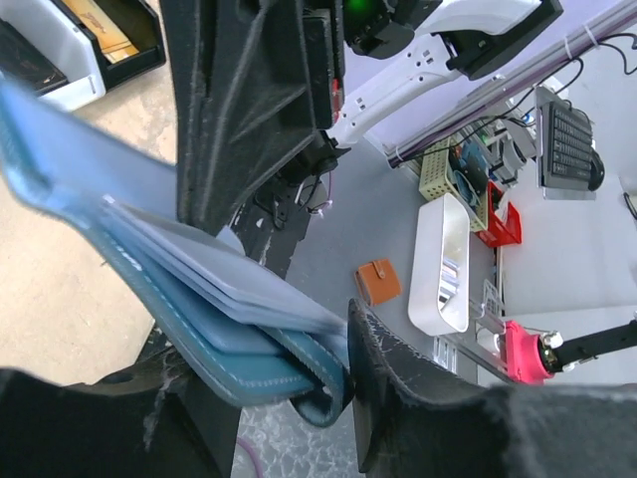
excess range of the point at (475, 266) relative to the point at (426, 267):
212.5 centimetres.
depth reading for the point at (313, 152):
60.2 centimetres.
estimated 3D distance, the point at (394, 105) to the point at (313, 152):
14.3 centimetres.
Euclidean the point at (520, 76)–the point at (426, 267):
41.1 centimetres.
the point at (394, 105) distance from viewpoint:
53.6 centimetres.
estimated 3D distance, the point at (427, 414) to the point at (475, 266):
312.6 centimetres.
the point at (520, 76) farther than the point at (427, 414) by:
68.4 centimetres.
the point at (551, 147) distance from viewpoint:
66.1 centimetres.
